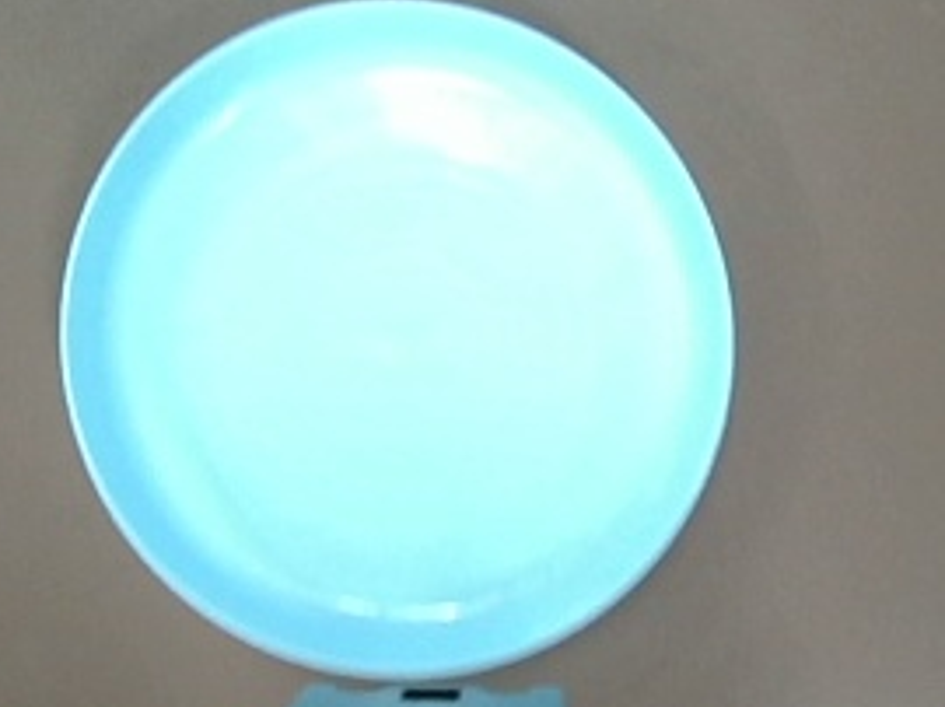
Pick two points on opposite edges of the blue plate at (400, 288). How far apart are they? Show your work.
Real size ≈ 18.4 cm
Edges: (64, 339), (729, 339)
Apparent size = 729 - 64 = 665 px
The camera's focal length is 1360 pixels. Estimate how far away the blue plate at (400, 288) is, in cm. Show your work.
Depth = focal length · real size / apparent size = 1360 · 18.4 / 665 = 37.6 cm
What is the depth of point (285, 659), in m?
0.41
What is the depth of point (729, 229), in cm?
38.9
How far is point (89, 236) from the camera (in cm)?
36.6
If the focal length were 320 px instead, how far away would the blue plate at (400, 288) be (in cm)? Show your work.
Depth = focal length · real size / apparent size = 320 · 18.4 / 665 = 8.9 cm
